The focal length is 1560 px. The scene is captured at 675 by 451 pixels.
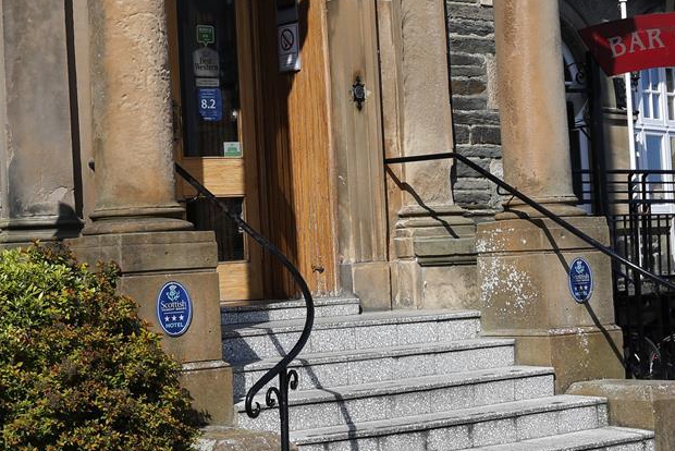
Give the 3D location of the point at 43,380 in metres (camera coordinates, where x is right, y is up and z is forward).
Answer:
(-1.32, -0.69, 7.00)

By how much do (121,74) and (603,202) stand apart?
895cm

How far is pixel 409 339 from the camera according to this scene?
9.74 m

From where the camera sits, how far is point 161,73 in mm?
8118

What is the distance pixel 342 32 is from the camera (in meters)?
10.5

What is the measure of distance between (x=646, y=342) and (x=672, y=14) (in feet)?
9.94

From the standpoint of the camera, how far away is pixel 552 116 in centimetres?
1010

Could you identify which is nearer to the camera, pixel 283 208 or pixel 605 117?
pixel 283 208

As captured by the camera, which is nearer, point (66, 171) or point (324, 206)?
point (66, 171)

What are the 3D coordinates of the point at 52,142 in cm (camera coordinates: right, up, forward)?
(-162, 47, 880)

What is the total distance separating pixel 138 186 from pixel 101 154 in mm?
279

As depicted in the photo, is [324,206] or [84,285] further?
[324,206]

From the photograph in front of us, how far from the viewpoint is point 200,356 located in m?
7.97

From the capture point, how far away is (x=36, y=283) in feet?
24.8

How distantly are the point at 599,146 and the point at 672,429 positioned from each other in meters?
12.1

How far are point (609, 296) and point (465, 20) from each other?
2.37 metres

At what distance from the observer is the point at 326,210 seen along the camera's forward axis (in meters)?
10.6

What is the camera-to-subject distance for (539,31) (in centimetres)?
1004

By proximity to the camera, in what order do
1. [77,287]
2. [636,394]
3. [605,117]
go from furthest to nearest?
[605,117] → [636,394] → [77,287]

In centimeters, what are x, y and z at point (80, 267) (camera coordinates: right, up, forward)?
(-129, -21, 782)

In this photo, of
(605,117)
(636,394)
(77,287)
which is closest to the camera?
(77,287)

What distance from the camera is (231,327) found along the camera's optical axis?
9.33 metres

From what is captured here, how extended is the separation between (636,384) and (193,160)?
10.6 ft
